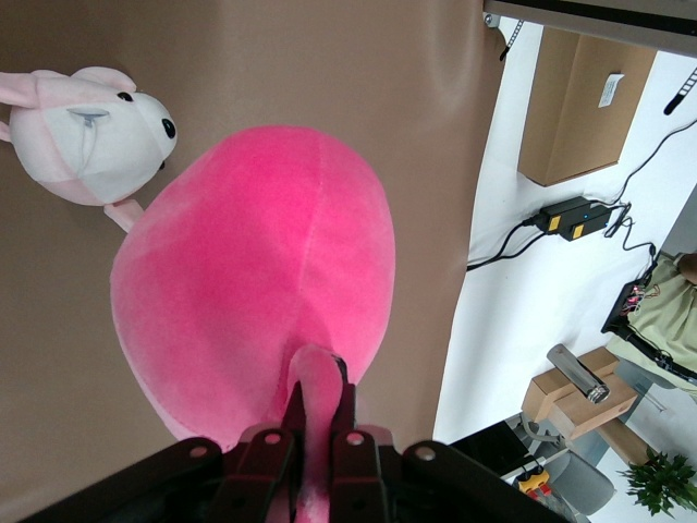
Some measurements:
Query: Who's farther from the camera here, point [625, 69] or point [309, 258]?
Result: Point [625, 69]
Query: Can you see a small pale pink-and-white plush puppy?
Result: Yes
